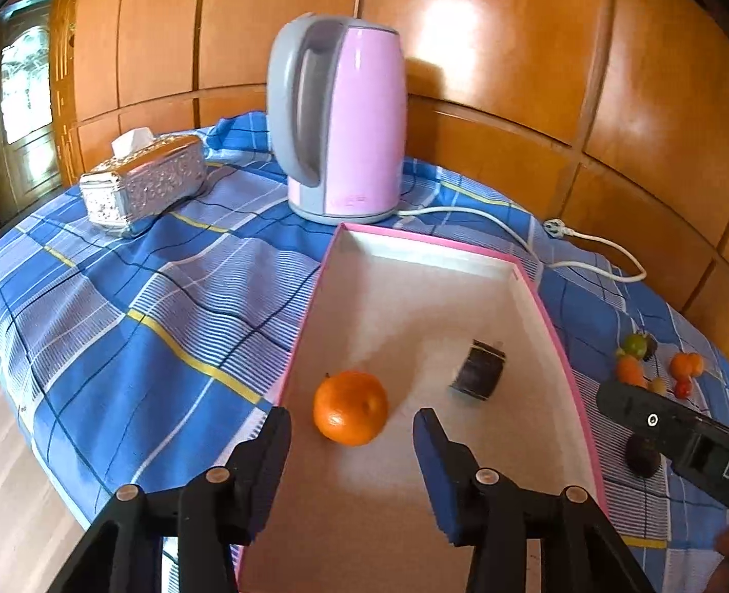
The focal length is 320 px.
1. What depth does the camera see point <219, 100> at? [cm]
54.1 centimetres
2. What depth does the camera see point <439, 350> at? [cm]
22.5 centimetres
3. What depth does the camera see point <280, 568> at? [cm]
10.1 centimetres
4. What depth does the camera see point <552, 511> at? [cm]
5.7 centimetres
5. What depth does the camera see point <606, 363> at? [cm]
25.4 centimetres
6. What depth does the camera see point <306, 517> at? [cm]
12.3 centimetres
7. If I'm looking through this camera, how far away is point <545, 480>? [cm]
14.9 centimetres
